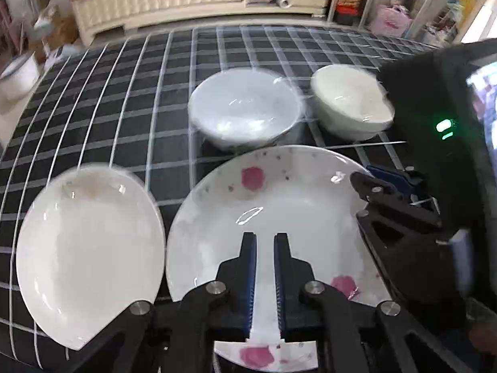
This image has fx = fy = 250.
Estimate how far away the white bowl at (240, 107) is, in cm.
24.6
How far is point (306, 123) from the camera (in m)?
0.291
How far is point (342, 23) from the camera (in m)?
1.469
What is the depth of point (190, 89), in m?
0.307
